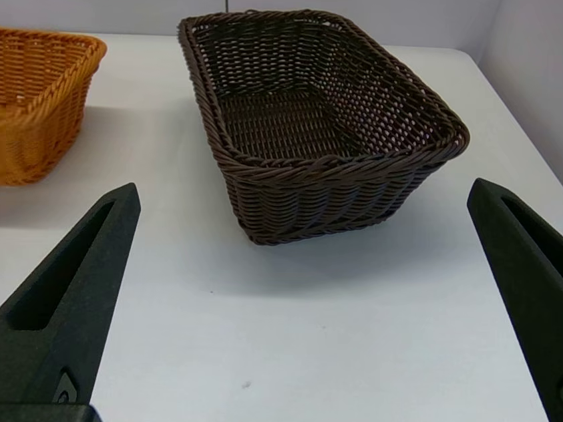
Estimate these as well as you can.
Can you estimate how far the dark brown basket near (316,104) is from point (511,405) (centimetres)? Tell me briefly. Somewhere around 35.1 cm.
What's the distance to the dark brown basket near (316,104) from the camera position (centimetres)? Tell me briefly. It's roughly 49.7 cm from the lens.
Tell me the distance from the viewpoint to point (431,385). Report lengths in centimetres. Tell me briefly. I'd estimate 26.1 cm.
